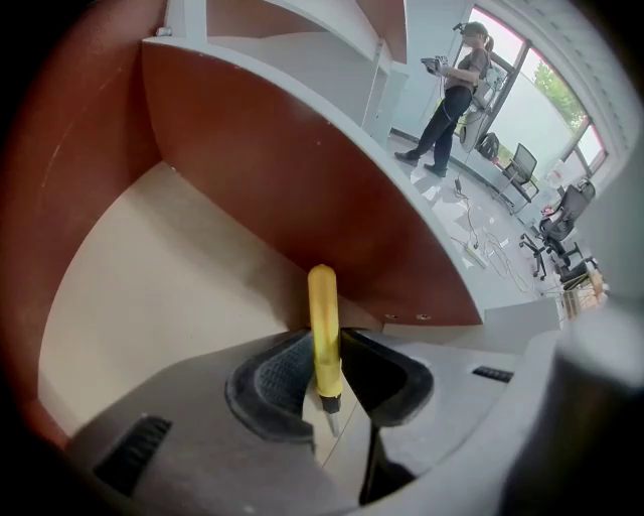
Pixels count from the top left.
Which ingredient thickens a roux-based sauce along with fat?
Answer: Flour
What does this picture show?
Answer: A gripper's dark jaws are around a yellow-handled tool beside reddish-brown panels, with a person standing near windows in the room behind.
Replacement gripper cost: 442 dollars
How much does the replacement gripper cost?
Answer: 442 dollars
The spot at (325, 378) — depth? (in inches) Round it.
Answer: 4
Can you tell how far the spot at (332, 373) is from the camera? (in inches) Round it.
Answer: 4
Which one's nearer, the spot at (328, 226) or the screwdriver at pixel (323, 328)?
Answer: spot at (328, 226)
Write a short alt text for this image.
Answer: Wide-angle gripper view of a bright room
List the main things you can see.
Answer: yellow-handled tool, gripper jaws, reddish-brown panels, person, chairs, windows, cables
